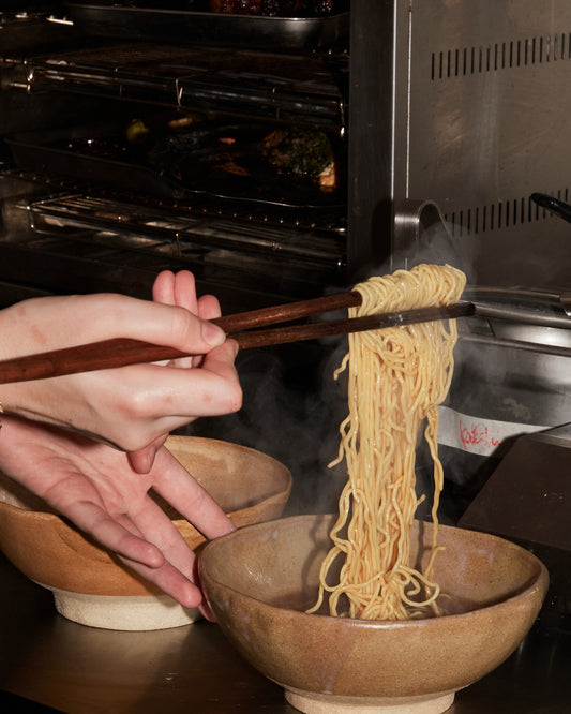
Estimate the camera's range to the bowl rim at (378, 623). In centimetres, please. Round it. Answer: 81 centimetres
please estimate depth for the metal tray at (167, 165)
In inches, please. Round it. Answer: 60 inches
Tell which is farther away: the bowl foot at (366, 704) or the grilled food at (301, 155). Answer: the grilled food
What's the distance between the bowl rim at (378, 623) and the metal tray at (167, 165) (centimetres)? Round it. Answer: 81 centimetres
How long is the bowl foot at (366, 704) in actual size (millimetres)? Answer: 87 millimetres
